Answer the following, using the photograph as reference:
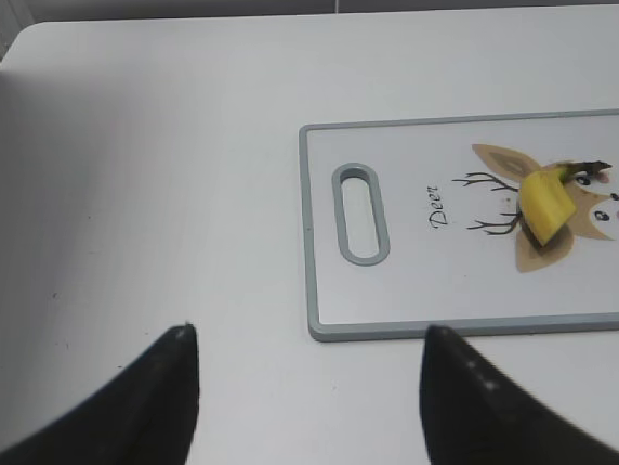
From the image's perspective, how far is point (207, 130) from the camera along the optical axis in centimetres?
52.0

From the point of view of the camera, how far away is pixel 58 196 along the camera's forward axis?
468mm

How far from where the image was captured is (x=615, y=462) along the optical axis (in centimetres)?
7.1

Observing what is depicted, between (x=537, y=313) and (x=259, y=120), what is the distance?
1.007 feet

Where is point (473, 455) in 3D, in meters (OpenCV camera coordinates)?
(0.027, 0.037, 0.090)

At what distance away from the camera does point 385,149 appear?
0.495m

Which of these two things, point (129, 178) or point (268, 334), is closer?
point (268, 334)

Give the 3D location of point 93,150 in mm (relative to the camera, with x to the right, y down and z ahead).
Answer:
(-206, -79, 505)

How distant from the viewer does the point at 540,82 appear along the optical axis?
0.557 meters

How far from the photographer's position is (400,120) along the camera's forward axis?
1.698 ft

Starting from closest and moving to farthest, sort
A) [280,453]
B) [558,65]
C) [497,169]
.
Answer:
[280,453], [497,169], [558,65]

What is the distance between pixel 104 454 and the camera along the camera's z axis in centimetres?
7.1

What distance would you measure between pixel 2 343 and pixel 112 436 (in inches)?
14.30

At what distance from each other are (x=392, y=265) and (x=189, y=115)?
0.265m

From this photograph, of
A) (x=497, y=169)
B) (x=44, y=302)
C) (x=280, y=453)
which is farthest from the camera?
(x=497, y=169)

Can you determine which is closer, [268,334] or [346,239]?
[268,334]

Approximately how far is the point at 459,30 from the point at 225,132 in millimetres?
309

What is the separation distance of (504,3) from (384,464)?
59.3 centimetres

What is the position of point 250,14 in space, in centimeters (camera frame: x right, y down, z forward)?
(-7.6, -28.1, 68.3)

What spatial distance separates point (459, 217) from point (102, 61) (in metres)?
0.430

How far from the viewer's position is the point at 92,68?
58.8 cm

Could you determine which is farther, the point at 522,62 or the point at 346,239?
the point at 522,62

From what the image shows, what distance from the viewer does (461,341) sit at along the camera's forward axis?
110 mm
